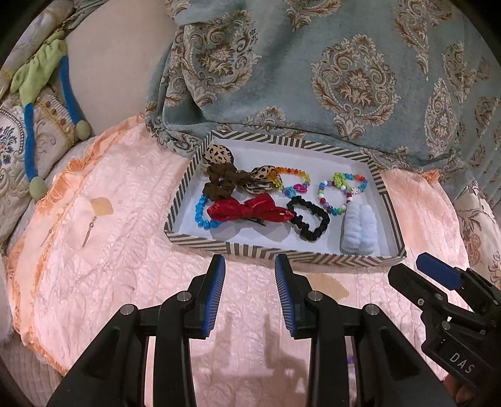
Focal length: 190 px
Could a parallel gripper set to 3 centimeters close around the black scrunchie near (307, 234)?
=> Nope
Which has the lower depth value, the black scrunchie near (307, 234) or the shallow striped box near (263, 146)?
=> Of the two, the black scrunchie near (307, 234) and the shallow striped box near (263, 146), the one nearest the camera is the black scrunchie.
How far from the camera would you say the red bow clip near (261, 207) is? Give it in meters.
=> The camera sees the red bow clip near (261, 207) at a depth of 0.252 meters.
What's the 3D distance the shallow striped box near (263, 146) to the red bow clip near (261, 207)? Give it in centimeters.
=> The distance separating the shallow striped box near (263, 146) and the red bow clip near (261, 207) is roughly 15.6 centimeters.
